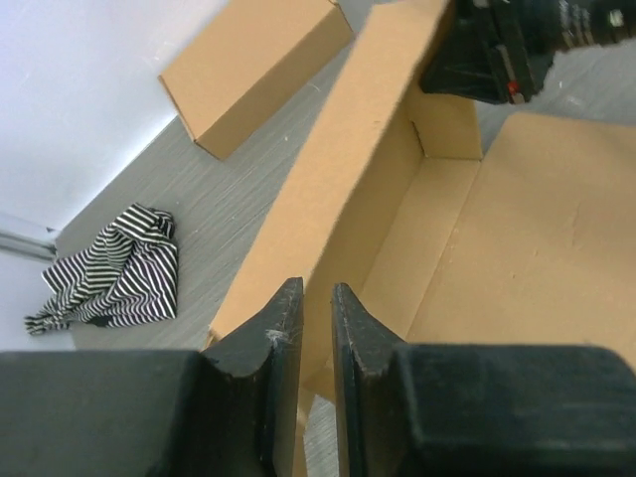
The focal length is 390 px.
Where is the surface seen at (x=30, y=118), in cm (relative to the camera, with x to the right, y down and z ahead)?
(-44.0, -18.6, 58.8)

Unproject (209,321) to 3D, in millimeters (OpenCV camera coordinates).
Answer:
(-142, 105, 504)

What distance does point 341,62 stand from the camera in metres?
0.54

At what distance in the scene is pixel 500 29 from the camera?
22.0 cm

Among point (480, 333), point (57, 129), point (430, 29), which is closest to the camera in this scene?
point (430, 29)

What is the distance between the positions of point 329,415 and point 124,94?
1.904 feet

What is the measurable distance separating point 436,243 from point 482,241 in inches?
1.71

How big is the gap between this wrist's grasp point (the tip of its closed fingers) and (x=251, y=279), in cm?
9.0

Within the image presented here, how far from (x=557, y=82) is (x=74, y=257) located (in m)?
0.71

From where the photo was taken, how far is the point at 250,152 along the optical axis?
56.0 cm

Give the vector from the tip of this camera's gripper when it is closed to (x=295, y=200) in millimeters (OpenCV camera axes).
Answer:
(-12, -42, 90)

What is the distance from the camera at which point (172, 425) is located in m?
0.03

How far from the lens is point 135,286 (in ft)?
1.81

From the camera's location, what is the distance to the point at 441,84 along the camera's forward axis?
30.6cm

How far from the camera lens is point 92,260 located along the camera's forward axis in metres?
0.58

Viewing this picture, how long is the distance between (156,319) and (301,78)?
15.45 inches

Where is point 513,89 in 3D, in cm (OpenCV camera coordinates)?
(12.7, -9.8, 25.2)

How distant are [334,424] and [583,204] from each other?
0.32 metres

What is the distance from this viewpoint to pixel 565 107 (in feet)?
1.25

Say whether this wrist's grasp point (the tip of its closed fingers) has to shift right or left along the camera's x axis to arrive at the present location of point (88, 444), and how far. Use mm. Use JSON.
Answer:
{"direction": "left", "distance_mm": 16}

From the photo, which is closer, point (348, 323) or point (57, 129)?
point (348, 323)

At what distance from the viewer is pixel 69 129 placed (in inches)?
24.70

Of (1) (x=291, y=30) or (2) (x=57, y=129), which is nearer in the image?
(1) (x=291, y=30)

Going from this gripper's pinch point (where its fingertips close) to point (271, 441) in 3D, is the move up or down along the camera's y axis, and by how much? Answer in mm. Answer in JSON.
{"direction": "down", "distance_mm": 18}

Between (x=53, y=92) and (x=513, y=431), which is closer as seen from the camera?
(x=513, y=431)

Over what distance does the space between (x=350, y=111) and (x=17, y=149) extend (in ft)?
2.04

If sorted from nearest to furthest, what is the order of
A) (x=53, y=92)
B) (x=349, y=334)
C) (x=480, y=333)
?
(x=349, y=334) → (x=480, y=333) → (x=53, y=92)
